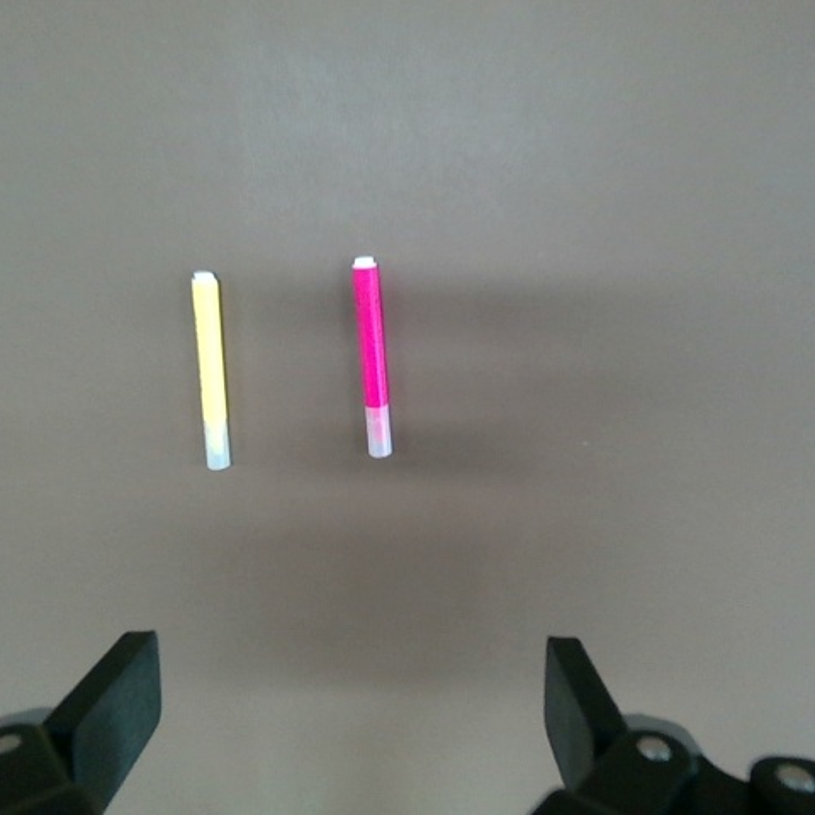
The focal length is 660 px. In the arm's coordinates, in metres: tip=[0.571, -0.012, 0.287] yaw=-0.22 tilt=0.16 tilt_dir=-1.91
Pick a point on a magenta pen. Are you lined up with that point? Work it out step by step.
Magenta pen: pixel (365, 270)
Where the gripper would land: (388, 383)
Error right in the image ≈ -0.013 m
Error up in the image ≈ 0.075 m
Image right, in the arm's axes = (cos(yaw), sin(yaw)) = (cos(-0.22), sin(-0.22)) = (0.976, -0.218)
Image up, in the arm's axes = (-sin(yaw), cos(yaw)) = (0.218, 0.976)
Move = error right × image right + error up × image up = -0.013 × (0.976, -0.218) + 0.075 × (0.218, 0.976) = (0.004, 0.076) m
Target = tip + move = (0.571, -0.012) + (0.004, 0.076) = (0.575, 0.064) m
Distance to move = √(0.004² + 0.076²) = 0.076 m
Lined up (within 0.02 m)? 0.076 ≥ 0.02, so no
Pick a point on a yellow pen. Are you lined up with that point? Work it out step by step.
Yellow pen: pixel (206, 287)
Where the gripper would land: (388, 383)
Error right in the image ≈ -0.113 m
Error up in the image ≈ 0.066 m
Image right, in the arm's axes = (cos(yaw), sin(yaw)) = (cos(-0.22), sin(-0.22)) = (0.976, -0.218)
Image up, in the arm's axes = (-sin(yaw), cos(yaw)) = (0.218, 0.976)
Move = error right × image right + error up × image up = -0.113 × (0.976, -0.218) + 0.066 × (0.218, 0.976) = (-0.096, 0.089) m
Target = tip + move = (0.571, -0.012) + (-0.096, 0.089) = (0.475, 0.077) m
Distance to move = √((-0.096)² + 0.089²) = 0.131 m
Lined up (within 0.02 m)? 0.131 ≥ 0.02, so no
